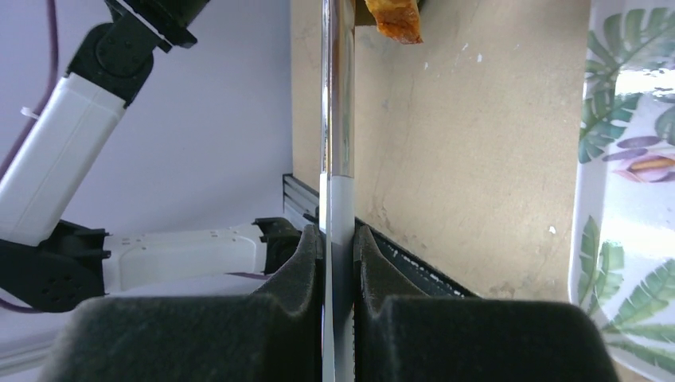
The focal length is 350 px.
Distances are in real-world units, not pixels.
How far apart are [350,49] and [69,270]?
1.313 ft

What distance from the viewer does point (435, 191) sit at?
1.274 feet

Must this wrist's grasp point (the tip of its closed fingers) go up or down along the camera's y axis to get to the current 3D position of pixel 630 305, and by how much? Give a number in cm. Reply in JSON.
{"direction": "down", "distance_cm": 5.9}

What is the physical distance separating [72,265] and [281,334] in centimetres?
43.4

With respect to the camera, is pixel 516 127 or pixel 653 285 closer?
pixel 653 285

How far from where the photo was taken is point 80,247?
383 millimetres

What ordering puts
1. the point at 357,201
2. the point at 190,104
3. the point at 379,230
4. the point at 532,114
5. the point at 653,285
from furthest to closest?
the point at 190,104, the point at 357,201, the point at 379,230, the point at 532,114, the point at 653,285

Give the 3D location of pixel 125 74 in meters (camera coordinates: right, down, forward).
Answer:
(-0.211, -0.117, 0.328)

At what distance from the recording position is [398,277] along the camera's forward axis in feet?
0.292

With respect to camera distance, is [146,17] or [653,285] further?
[146,17]

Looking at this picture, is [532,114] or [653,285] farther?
[532,114]

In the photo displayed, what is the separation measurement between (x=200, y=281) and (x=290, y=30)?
578mm

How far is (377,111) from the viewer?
0.464 meters

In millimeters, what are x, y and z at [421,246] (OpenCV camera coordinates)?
(95, 62, 422)

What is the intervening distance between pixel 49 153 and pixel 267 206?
20.03 inches

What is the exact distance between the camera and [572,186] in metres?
0.258

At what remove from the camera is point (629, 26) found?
0.690 feet

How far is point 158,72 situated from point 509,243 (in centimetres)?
65.2

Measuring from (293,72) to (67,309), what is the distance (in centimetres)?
53.9

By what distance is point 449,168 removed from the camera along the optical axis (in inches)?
14.40

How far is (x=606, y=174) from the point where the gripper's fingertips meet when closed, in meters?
0.201

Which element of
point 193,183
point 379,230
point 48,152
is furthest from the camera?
point 193,183

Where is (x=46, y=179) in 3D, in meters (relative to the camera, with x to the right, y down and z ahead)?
(-0.293, -0.016, 0.334)

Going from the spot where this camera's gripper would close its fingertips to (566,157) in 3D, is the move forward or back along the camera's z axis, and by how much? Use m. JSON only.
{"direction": "forward", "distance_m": 0.109}

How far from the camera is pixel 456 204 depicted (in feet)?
1.192

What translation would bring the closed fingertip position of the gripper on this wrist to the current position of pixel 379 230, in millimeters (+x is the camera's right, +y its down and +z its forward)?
(53, 34, 350)

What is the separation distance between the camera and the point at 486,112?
0.315 m
